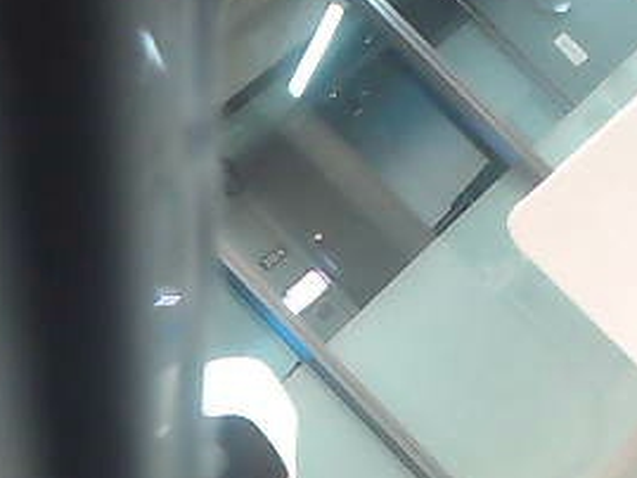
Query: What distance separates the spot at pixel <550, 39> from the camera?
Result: 145.2 in
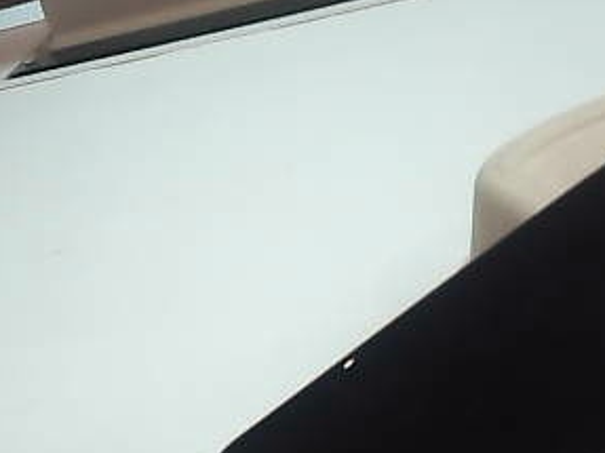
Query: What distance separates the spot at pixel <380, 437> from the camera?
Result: 9.8 in
